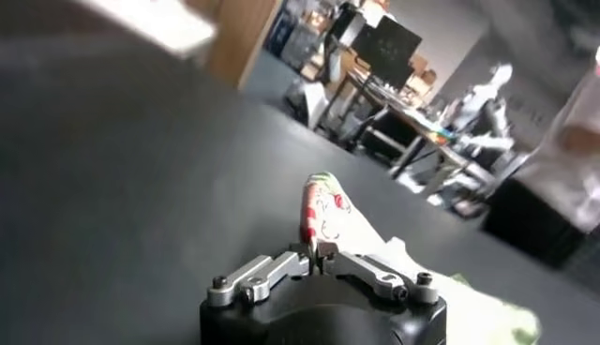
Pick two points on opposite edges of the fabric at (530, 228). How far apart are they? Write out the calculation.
True size ≈ 31.8 cm
Endpoints: (492, 198), (568, 258)
Size in pixels = √((568 - 492)² + (258 - 198)²) = 97 px
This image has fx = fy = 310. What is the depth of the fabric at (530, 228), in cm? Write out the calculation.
Depth = focal length × true size / size in pixels = 310 × 31.8 / 97 = 101.6 cm
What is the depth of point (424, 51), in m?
7.19
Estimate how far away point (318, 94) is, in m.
3.36
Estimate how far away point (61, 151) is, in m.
0.22
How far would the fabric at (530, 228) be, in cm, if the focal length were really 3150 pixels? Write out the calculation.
Depth = focal length × true size / size in pixels = 3150 × 31.8 / 97 = 1032.7 cm
